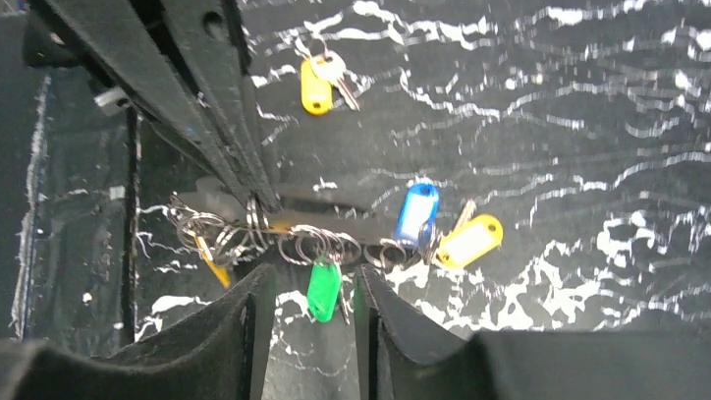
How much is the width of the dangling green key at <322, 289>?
That'd be about 1.9cm.

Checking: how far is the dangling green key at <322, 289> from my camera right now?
The depth is 26.4cm.

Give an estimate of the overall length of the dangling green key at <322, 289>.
About 3.5cm.

